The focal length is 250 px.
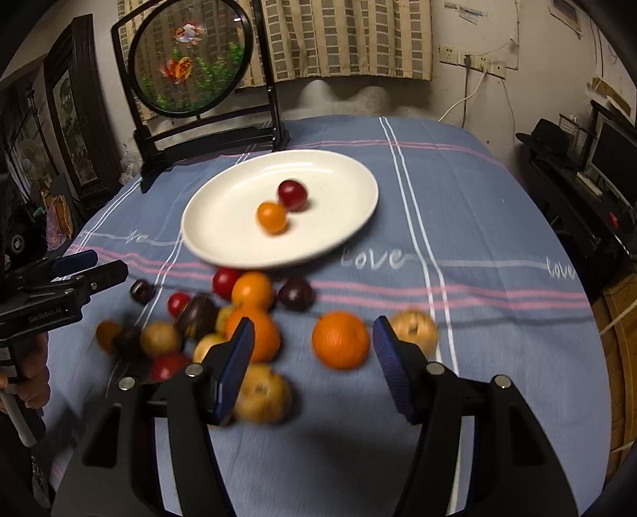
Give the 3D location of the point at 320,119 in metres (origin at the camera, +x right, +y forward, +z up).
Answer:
(0.014, 0.550, 0.357)

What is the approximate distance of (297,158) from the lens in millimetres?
371

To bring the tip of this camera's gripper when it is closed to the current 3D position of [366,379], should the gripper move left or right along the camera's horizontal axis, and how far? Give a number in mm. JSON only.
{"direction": "right", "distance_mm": 37}

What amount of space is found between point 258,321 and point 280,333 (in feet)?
0.123

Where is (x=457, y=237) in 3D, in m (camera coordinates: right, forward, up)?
(0.157, 0.238, 0.025)

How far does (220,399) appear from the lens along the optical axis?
6.5 cm

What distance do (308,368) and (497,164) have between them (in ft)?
1.574

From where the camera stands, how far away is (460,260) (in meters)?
0.218

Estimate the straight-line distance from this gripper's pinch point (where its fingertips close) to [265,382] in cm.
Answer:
6.0

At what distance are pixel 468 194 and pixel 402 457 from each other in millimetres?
319

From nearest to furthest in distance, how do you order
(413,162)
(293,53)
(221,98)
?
(413,162) → (221,98) → (293,53)

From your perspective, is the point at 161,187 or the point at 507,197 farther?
the point at 161,187

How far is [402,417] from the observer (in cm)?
13.9

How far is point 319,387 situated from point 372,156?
1.160 feet

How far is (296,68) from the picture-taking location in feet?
2.492

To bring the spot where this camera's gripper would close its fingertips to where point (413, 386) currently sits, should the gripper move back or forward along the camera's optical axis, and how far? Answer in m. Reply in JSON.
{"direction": "back", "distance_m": 0.061}

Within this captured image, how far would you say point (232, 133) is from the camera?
1.455ft

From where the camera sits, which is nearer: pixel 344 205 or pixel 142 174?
pixel 344 205

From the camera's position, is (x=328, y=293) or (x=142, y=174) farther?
(x=142, y=174)

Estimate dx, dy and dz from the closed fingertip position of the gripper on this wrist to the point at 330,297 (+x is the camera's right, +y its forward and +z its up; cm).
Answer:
(1.2, 8.8, 0.3)

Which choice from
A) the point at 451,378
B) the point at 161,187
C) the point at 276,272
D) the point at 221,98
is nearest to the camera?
the point at 451,378

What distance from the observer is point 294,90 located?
34.87 inches

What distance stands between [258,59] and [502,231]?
934mm

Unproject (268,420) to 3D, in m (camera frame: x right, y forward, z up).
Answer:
(-0.031, 0.133, -0.105)

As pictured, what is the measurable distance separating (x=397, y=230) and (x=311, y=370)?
0.575 ft

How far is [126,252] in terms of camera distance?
0.991 feet

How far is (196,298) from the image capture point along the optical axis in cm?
18.7
